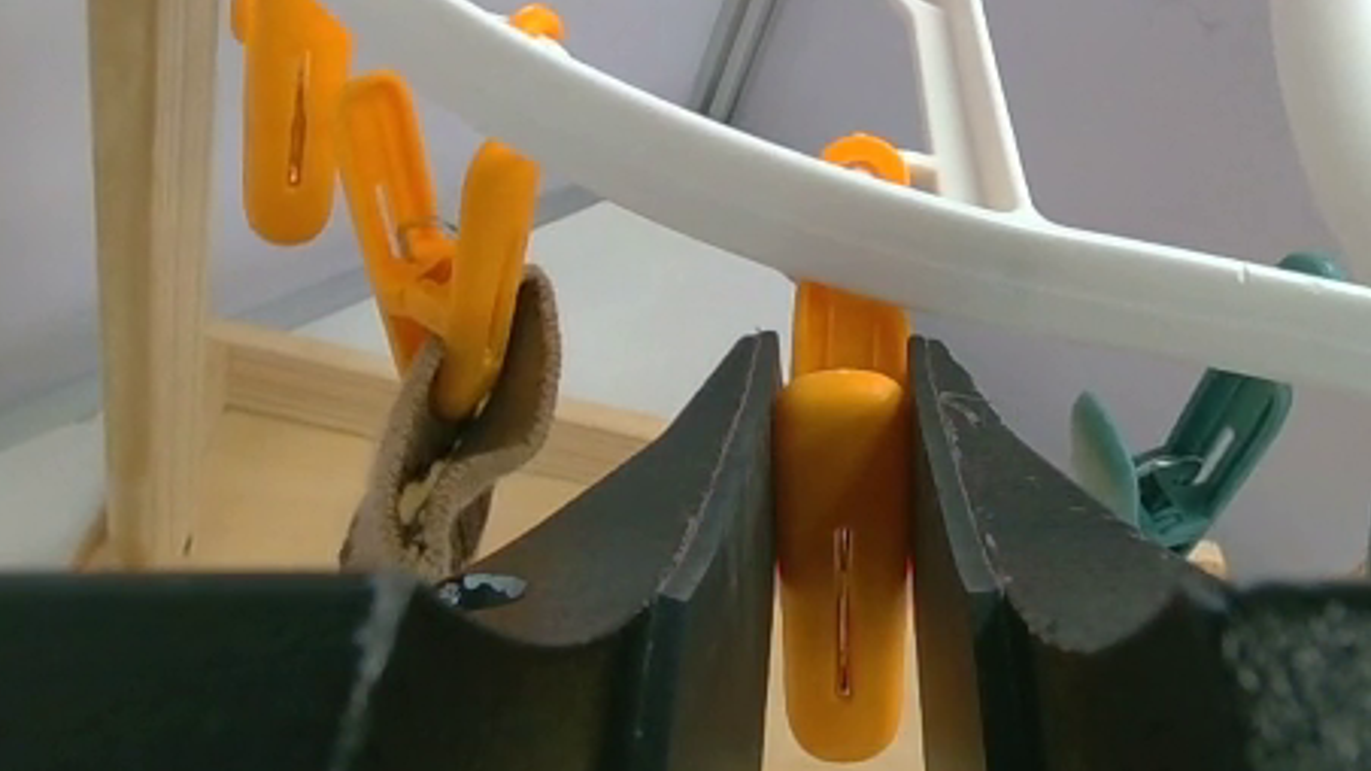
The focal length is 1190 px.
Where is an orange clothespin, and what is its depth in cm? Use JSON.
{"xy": [844, 438], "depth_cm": 12.6}
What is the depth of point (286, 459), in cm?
57.6
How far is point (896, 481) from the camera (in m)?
0.13
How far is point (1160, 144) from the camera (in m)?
0.70
